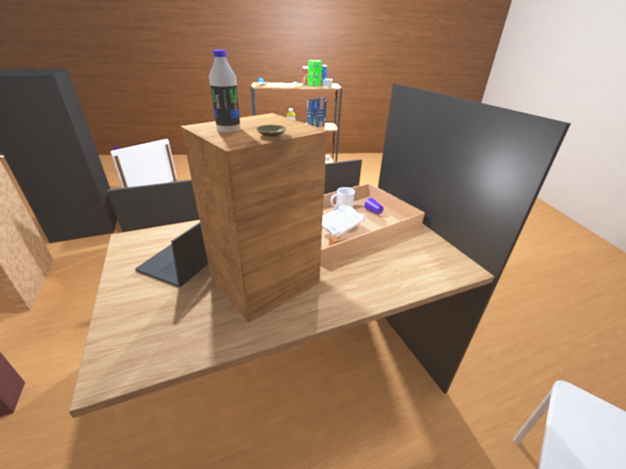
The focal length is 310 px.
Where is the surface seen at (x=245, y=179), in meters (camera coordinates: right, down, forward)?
(-0.163, -0.133, 0.747)

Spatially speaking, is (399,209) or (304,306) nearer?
(304,306)

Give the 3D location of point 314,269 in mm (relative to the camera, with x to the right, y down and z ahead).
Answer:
(7, 122, 1093)

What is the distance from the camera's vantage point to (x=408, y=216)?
61.79 inches

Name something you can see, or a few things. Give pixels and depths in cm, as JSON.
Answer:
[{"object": "bowl", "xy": [271, 129], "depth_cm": 82.6}, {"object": "bottle", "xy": [224, 94], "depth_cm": 77.0}, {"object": "mug", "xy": [343, 198], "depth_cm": 156.7}, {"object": "cup", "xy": [373, 205], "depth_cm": 157.1}]

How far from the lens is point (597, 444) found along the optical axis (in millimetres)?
1027

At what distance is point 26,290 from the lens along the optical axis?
6.687 feet

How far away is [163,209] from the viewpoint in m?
1.67

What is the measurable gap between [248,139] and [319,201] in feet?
0.96

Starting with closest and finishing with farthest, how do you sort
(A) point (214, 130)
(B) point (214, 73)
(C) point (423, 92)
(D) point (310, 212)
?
1. (B) point (214, 73)
2. (A) point (214, 130)
3. (D) point (310, 212)
4. (C) point (423, 92)

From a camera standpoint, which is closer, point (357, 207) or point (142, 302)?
point (142, 302)

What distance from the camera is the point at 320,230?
1020 mm

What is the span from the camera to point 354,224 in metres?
1.38

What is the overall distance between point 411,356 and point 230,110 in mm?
1659

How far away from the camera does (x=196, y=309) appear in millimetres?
1031

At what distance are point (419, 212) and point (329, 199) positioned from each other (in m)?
0.46

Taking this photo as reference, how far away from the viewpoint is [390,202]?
1.65 meters

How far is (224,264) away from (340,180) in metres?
1.22
